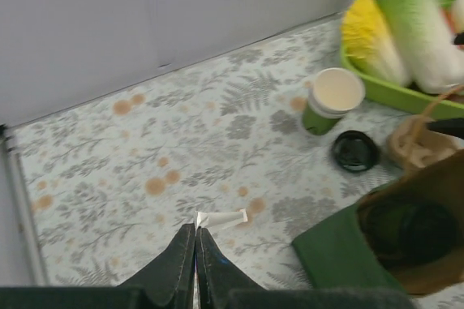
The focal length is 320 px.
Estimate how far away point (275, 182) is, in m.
0.636
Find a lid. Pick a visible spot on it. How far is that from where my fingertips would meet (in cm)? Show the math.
Where the fingertips would meet: at (195, 233), depth ≈ 14.9 cm
Lid: at (354, 151), depth ≈ 64.6 cm
Forward = object depth - fingertip depth = 64.6 - 14.9 = 49.7 cm
Right of the fingertips ≈ 32.2 cm
Down from the fingertips ≈ -10.8 cm
Total distance = √(forward² + right² + down²) = √(49.7² + 32.2² + (-10.8)²) = 60.2 cm
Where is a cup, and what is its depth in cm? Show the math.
Location: (337, 91)
Edges: (312, 80), (343, 115)
Apparent size = √((343 - 312)² + (115 - 80)²) = 47 px
True size ≈ 8.3 cm
Distance from the camera = focal length × true size / apparent size = 320 × 8.3 / 47 = 56.5 cm
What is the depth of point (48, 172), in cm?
65.9
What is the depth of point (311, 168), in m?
0.643
